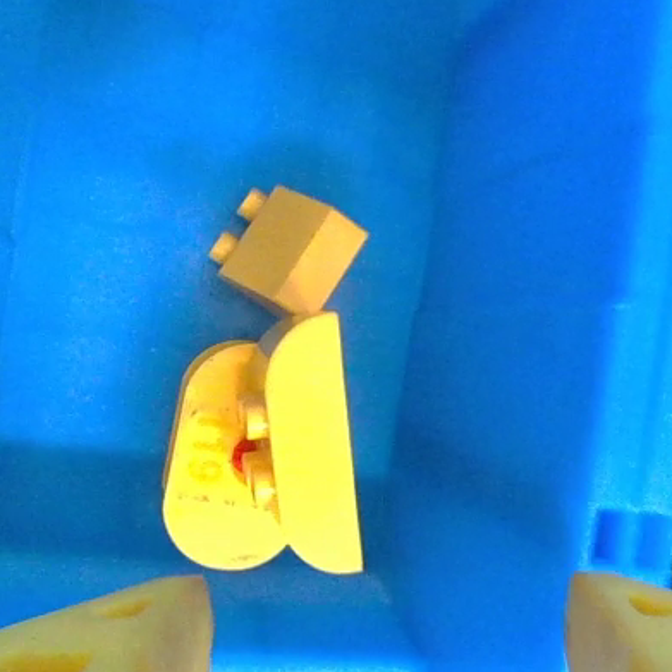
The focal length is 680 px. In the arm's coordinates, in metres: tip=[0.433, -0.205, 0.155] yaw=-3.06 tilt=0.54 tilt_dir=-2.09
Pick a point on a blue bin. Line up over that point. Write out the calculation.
Blue bin: at (621, 164)
Spot straight below the gripper: (289, 503)
Gap right in the picture: about 0.060 m
Gap up in the picture: about 0.074 m
Picture right, in the arm's axes = (cos(yaw), sin(yaw)) = (cos(-3.06), sin(-3.06)) = (-0.997, -0.082)
Picture up, in the arm's axes = (-sin(yaw), cos(yaw)) = (0.082, -0.997)
Move = gap right * picture right + gap up * picture up = 0.060 * (-0.997, -0.082) + 0.074 * (0.082, -0.997) = (-0.054, -0.079) m
New position = tip + move = (0.433, -0.205) + (-0.054, -0.079) = (0.379, -0.284) m
Length of the move = sqrt((-0.054)^2 + (-0.079)^2) = 0.096 m
Already lined up (within 0.02 m)? 0.096 >= 0.02, so no
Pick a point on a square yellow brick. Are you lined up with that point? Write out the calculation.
Square yellow brick: at (296, 250)
Spot straight below the gripper: (289, 503)
Gap right in the picture: about 0.007 m
Gap up in the picture: about 0.066 m
Picture right, in the arm's axes = (cos(yaw), sin(yaw)) = (cos(-3.06), sin(-3.06)) = (-0.997, -0.082)
Picture up, in the arm's axes = (-sin(yaw), cos(yaw)) = (0.082, -0.997)
Move = gap right * picture right + gap up * picture up = 0.007 * (-0.997, -0.082) + 0.066 * (0.082, -0.997) = (-0.002, -0.066) m
New position = tip + move = (0.433, -0.205) + (-0.002, -0.066) = (0.431, -0.271) m
Length of the move = sqrt((-0.002)^2 + (-0.066)^2) = 0.066 m
Lined up (within 0.02 m)? 0.066 >= 0.02, so no
